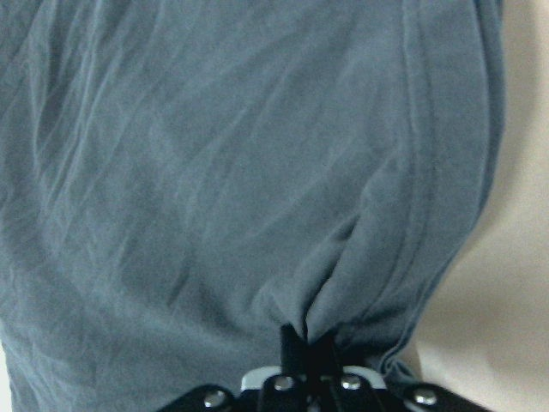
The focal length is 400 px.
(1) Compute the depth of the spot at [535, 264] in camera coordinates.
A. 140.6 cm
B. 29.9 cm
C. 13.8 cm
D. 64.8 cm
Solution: C
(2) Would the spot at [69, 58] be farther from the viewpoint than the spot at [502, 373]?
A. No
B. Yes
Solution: B
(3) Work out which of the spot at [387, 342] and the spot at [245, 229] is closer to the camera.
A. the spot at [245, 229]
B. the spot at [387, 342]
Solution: B
